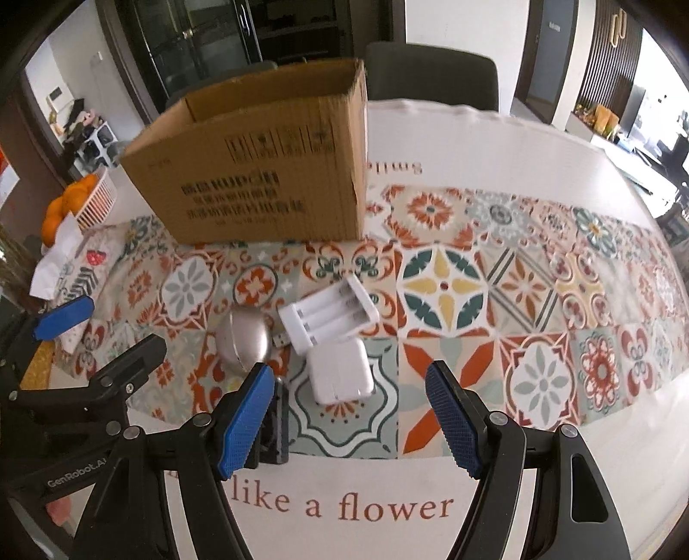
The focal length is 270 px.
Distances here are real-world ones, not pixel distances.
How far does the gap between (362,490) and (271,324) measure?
16.3 centimetres

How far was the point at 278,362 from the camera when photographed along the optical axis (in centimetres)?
21.6

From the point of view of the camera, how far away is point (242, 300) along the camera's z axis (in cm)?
24.8

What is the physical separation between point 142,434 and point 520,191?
431mm

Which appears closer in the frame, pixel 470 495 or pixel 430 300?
pixel 470 495

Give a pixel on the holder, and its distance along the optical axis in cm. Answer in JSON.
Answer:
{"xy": [329, 317], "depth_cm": 22.3}

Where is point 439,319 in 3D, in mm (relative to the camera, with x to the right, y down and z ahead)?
(79, 20, 222)

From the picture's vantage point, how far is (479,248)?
9.92 inches

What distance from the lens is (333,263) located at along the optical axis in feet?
0.846

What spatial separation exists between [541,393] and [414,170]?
0.301m

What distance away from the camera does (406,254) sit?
25.5 centimetres

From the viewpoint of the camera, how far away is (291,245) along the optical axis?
0.897 ft

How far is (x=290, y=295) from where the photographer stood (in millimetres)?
244

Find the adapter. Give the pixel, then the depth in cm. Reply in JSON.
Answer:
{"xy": [340, 375], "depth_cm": 18.1}

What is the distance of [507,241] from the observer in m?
0.254

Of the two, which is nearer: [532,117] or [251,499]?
[251,499]

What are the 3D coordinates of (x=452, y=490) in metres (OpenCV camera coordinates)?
(0.081, 0.152, 0.156)

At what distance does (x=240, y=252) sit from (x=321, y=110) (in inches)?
7.34
